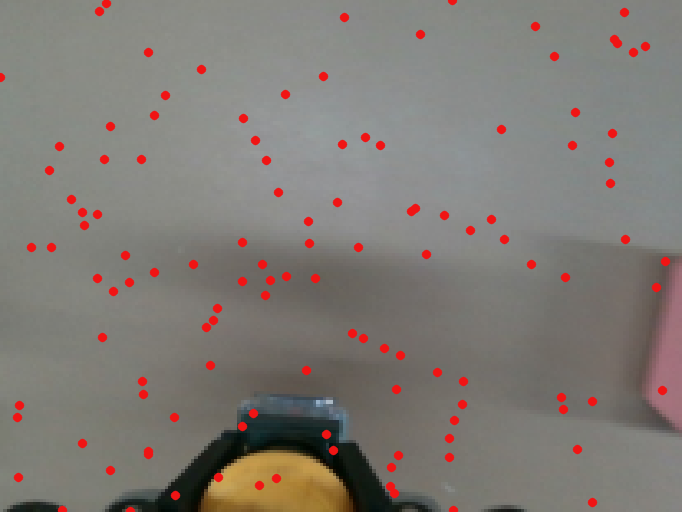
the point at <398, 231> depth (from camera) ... 325 mm
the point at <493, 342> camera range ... 333 mm
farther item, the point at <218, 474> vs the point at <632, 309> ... the point at <632, 309>
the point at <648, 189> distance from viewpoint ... 327 mm
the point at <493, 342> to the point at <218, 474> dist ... 239 mm
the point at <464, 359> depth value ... 334 mm
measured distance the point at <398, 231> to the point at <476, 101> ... 88 mm
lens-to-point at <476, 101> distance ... 319 mm
